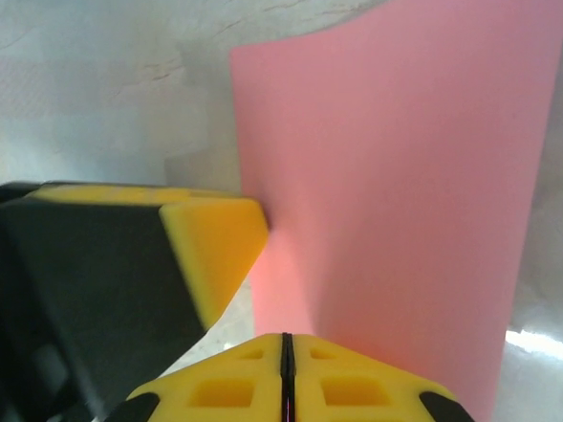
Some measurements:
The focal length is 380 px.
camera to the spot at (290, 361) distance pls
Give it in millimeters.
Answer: Depth: 76 mm.
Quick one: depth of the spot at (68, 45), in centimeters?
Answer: The camera is 16.1 cm from the spot at (68, 45).
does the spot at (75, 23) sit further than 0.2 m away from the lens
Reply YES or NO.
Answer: NO
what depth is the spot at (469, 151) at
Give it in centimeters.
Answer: Close to 8.8 cm.
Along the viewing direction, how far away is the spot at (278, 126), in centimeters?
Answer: I'd say 11.5 cm.
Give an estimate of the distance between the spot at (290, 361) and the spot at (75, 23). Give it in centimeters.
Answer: It's about 15.9 cm.
